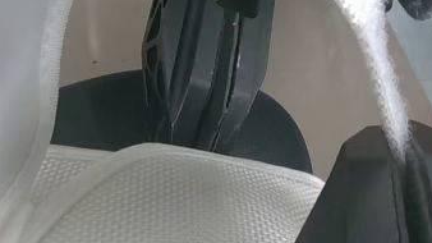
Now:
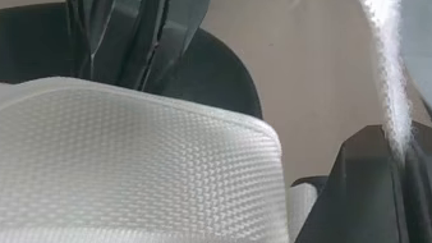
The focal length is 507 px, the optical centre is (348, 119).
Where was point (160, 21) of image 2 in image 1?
[228, 90]
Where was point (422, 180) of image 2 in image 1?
on the gripper
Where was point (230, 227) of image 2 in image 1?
out of view
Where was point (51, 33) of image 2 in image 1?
[128, 99]
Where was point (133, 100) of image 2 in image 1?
[208, 162]
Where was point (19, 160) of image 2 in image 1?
[123, 221]
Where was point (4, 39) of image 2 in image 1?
[89, 105]
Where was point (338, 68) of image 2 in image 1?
[369, 113]
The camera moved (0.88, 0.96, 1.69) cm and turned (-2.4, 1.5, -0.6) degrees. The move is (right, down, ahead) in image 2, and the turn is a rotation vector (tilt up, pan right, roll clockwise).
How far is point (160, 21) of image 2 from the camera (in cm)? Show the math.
In image 1: (228, 90)
Lens distortion: small
With the camera's turn undone = (228, 90) rotated by (2.4, -1.5, 0.6) degrees = (214, 67)
Disparity in x = 214 − 160 = 54 px
Pixels from centre = 214 − 348 = -134 px
Depth = (focal length × move right − pixels from centre × move ahead) / disparity = (507 × 0.88 − (-134) × 1.69) / 54 = (446.16 − (-226.46)) / 54 = 672.62 / 54 = 12.5 cm
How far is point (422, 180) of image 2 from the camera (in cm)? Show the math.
In image 1: it moves with the camera, so can't triangulate
Depth ≈ 7.2 cm
